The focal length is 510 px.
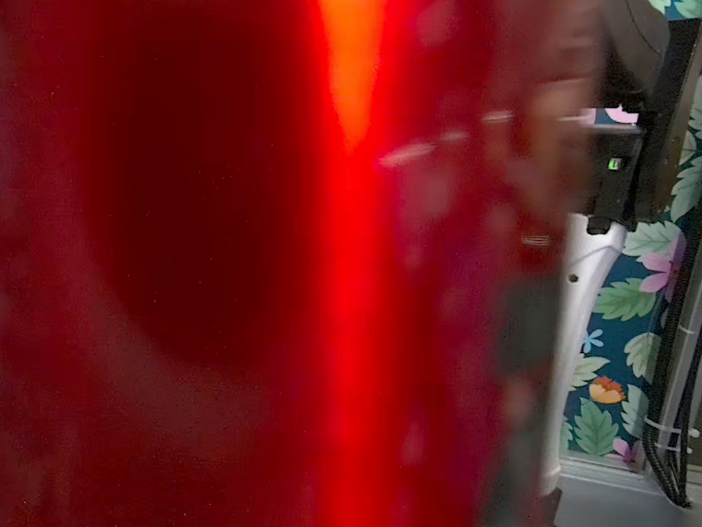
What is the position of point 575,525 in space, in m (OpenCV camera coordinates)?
(0.244, 0.285, 0.696)

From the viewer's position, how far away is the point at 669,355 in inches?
29.19

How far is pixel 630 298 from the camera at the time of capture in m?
0.74

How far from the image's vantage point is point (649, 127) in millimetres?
407

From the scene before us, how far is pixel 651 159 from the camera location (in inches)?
16.07

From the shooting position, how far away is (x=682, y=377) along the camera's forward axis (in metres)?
0.75

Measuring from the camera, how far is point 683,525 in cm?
74.2

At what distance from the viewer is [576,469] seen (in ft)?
2.62

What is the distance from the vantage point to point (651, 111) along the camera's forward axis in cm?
40.2

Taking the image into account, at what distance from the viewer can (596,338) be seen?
0.76 m

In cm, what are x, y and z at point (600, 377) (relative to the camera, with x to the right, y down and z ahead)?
(29.9, 13.6, 77.2)

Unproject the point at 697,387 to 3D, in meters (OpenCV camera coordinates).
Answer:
(0.385, 0.136, 0.745)
